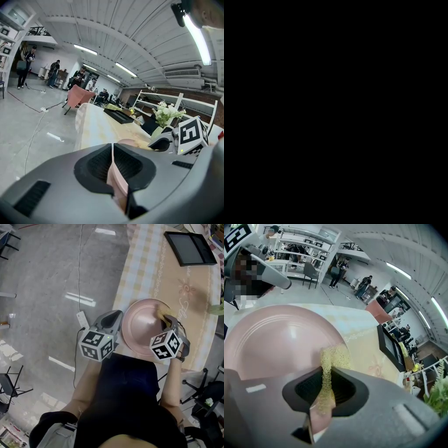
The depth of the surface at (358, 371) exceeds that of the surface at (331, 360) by 2.4 inches.
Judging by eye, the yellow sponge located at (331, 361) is 4.5 inches from the camera.
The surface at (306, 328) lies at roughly 5.9 inches from the camera.
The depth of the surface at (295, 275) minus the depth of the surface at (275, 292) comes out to 23.4 inches.
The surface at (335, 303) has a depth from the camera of 81.7 inches.
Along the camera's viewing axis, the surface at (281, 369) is 3.4 inches out.
